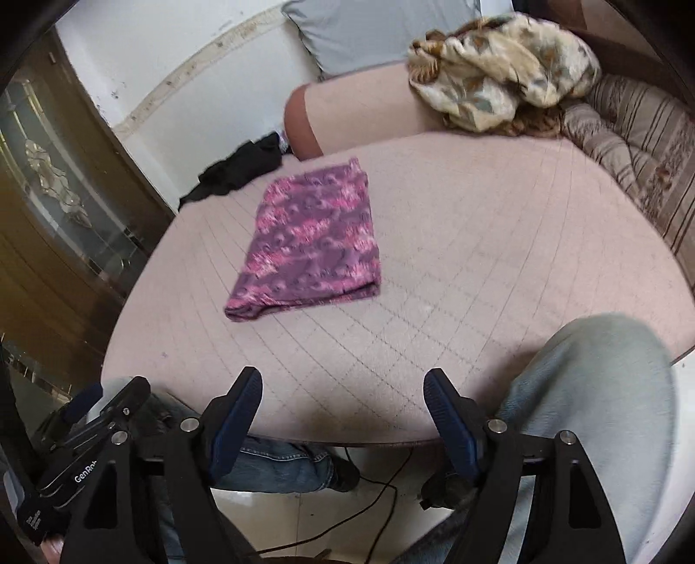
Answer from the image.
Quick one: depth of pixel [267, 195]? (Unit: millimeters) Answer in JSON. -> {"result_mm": 484}
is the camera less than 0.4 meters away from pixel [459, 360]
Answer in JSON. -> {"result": true}
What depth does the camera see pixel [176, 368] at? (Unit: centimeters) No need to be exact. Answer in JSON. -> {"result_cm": 37}
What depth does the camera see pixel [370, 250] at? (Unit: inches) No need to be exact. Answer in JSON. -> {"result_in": 13}
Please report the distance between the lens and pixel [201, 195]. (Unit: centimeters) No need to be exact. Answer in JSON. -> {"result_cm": 81}
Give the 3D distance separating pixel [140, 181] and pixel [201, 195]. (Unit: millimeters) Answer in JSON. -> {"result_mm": 560}
